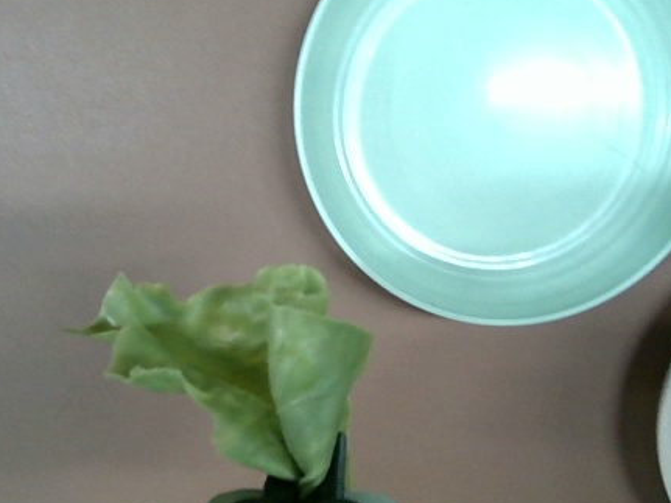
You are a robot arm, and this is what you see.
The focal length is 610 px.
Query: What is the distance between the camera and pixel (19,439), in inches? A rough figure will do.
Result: From the viewpoint of this photo, pixel (19,439) is 13 inches away.
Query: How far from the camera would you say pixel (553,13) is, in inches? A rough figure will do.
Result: Relative to the camera, pixel (553,13) sits at a depth of 11 inches.
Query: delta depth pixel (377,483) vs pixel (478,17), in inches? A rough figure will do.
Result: The distance from the camera to pixel (377,483) minus the distance to pixel (478,17) comes out to 2 inches.
